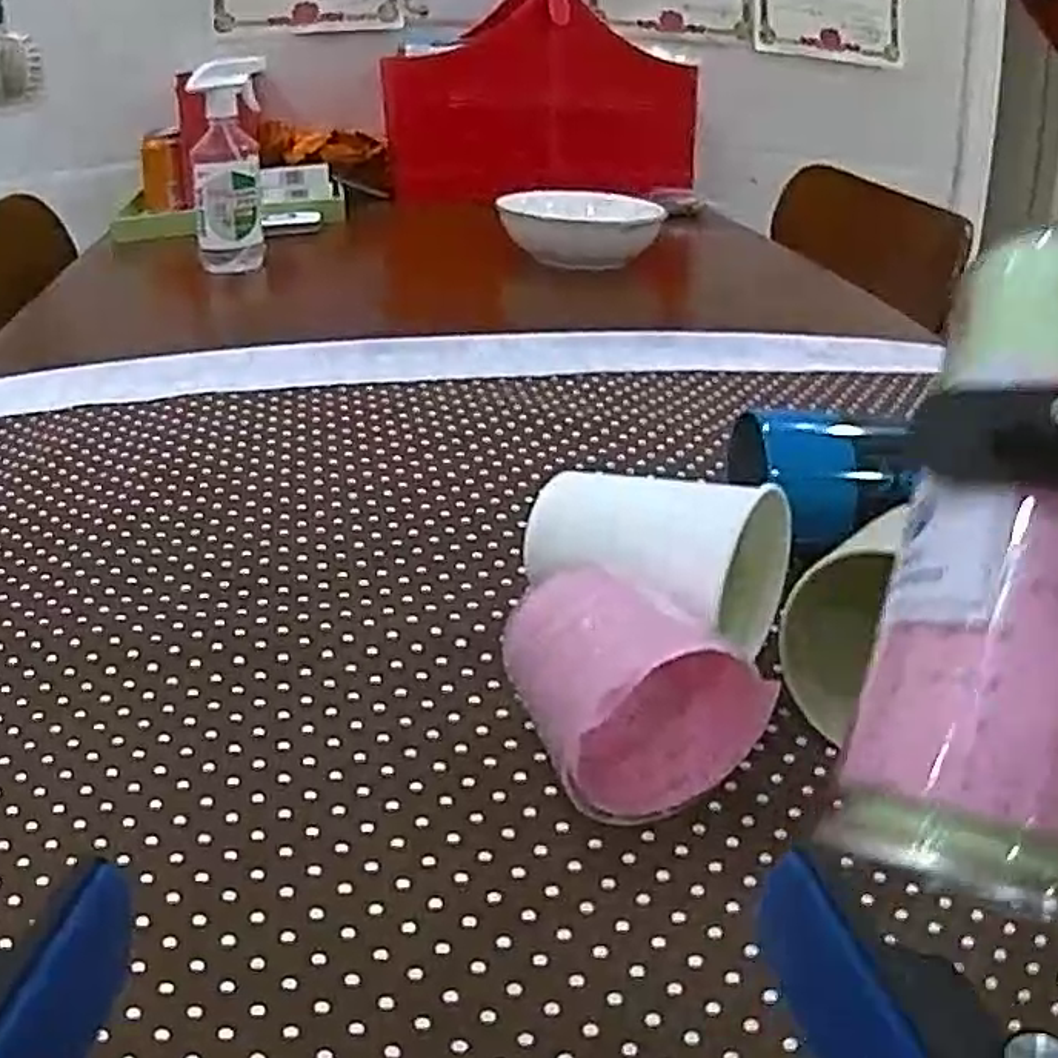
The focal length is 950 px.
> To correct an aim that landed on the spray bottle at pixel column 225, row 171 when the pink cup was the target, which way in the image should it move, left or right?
right
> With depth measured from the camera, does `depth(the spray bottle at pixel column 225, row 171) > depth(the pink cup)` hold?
yes
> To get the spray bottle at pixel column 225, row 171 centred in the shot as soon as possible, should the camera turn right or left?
left
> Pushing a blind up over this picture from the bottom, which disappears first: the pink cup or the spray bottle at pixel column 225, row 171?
the pink cup
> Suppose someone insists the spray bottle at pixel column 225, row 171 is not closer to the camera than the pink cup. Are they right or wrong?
right
